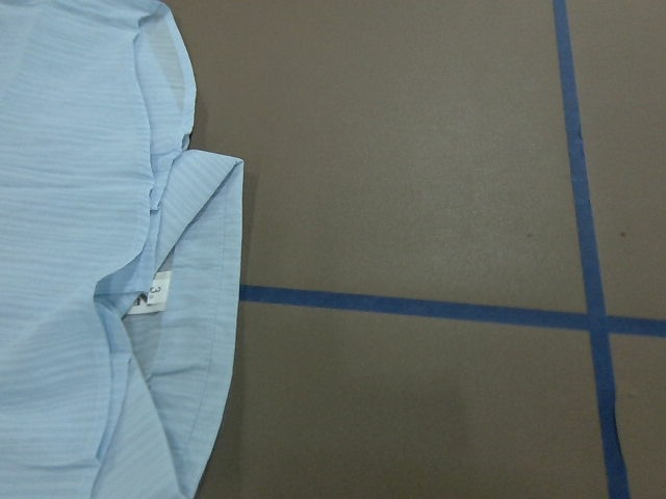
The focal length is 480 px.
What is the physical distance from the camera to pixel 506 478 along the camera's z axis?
23.1 cm

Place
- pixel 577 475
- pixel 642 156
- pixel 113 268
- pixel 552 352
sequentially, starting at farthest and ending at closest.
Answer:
pixel 642 156
pixel 113 268
pixel 552 352
pixel 577 475

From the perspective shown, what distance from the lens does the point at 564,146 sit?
0.313 metres

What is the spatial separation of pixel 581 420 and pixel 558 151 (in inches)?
6.56

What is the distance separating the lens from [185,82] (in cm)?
35.1

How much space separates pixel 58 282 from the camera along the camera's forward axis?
0.281 meters

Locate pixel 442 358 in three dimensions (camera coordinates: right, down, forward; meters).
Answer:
(0.058, 0.059, 0.257)

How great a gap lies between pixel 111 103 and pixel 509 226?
28.6 cm

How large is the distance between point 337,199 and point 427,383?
12.3 cm

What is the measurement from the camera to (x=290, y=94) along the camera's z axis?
34.2 centimetres

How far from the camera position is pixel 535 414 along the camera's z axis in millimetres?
243

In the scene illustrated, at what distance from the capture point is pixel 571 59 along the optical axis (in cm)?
34.5

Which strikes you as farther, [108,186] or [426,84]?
[426,84]

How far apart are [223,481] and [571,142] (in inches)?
11.39

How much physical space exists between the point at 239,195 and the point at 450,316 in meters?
0.147

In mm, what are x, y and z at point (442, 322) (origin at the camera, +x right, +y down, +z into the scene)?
(60, 41, 266)

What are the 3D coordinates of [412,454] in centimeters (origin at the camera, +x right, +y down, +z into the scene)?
(3.9, 10.2, 23.7)

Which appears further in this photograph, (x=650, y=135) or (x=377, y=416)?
(x=650, y=135)

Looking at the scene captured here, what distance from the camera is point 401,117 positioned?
32.8cm

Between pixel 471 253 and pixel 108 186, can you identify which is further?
pixel 108 186

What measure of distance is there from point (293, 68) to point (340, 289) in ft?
0.579

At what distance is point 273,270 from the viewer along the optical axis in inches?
11.14

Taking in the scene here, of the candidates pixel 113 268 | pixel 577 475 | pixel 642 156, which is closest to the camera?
pixel 577 475
